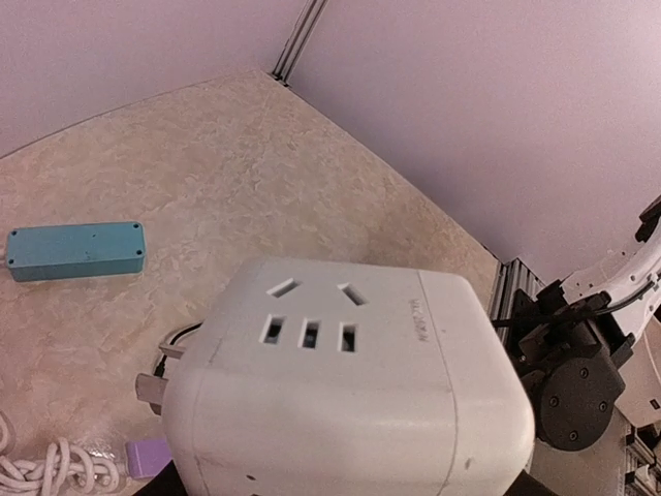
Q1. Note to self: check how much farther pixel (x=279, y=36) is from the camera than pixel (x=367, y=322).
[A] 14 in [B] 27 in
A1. [B]

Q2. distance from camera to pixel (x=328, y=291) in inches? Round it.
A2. 3 in

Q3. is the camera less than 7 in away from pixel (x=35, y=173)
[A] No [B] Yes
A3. [A]

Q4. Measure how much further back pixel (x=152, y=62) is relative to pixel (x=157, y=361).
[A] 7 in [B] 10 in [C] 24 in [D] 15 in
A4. [A]

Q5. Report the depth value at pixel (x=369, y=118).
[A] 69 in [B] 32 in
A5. [B]

